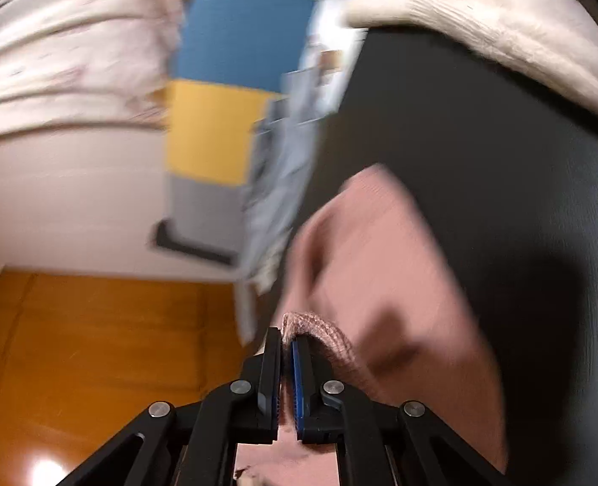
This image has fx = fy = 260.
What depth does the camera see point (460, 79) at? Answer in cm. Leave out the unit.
12.8
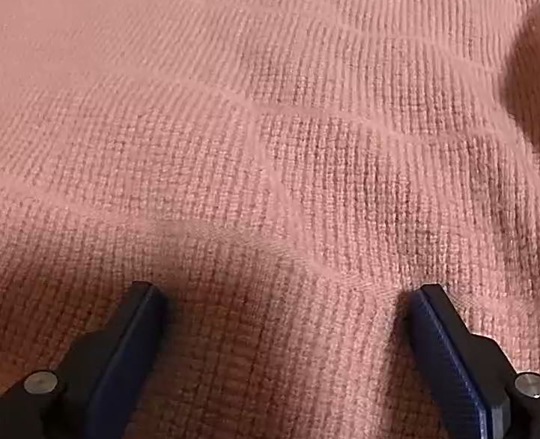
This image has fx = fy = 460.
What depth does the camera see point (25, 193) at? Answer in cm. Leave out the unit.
12.9
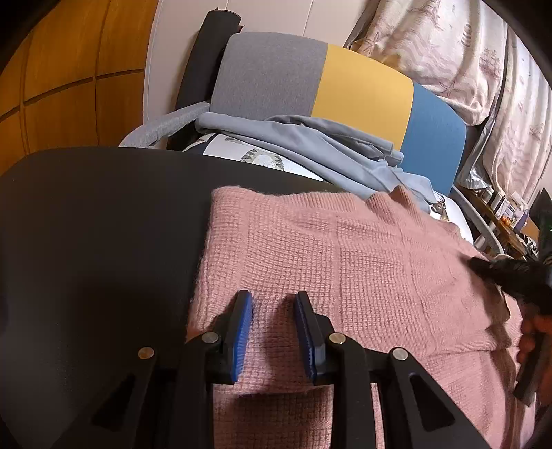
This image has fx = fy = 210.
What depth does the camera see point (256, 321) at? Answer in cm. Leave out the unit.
11.2
